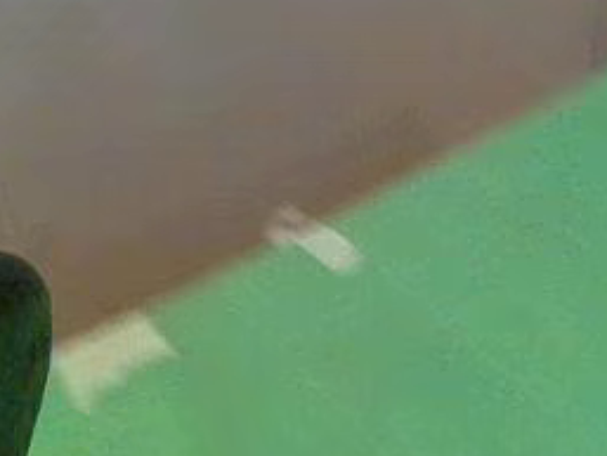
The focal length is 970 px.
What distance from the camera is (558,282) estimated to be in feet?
1.34

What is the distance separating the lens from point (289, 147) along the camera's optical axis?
0.86 m

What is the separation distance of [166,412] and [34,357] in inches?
11.43

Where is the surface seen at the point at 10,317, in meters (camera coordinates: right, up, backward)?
(-0.027, -0.009, -0.090)

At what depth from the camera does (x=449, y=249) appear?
430mm

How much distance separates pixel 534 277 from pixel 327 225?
0.325 ft

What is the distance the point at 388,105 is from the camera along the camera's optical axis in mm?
874

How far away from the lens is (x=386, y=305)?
16.10 inches

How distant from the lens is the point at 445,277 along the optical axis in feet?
1.37

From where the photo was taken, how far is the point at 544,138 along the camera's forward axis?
48.3cm

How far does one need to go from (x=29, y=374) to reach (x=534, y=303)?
32.8 centimetres

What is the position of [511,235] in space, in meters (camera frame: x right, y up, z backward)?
(0.093, -0.004, -0.432)

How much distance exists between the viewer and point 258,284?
42.8 centimetres

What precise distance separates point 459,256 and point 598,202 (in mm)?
72

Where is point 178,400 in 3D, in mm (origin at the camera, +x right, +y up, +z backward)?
(-50, -69, -384)

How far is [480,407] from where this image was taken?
364mm
